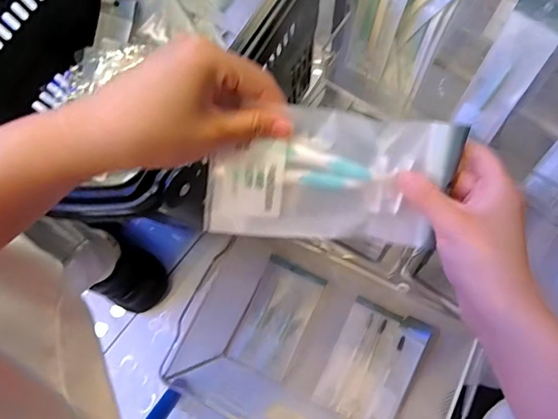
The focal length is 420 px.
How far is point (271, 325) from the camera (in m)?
0.684
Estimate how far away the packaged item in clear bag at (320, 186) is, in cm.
28.4
